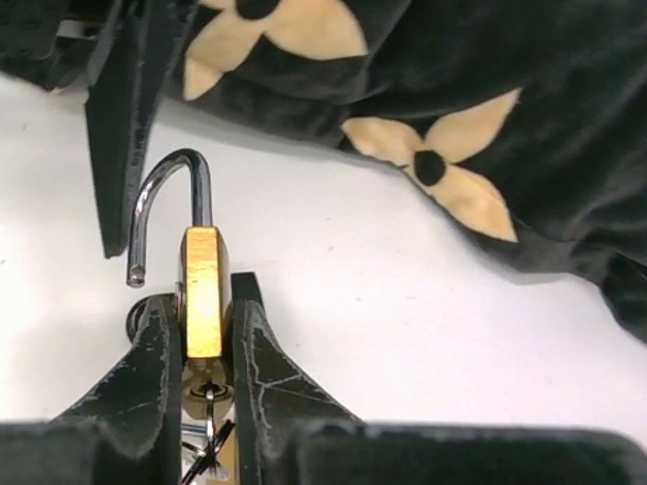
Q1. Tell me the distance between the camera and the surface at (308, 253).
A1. 0.458 m.

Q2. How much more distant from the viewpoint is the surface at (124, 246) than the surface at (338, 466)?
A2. 0.152 m.

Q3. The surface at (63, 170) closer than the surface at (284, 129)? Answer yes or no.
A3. Yes.

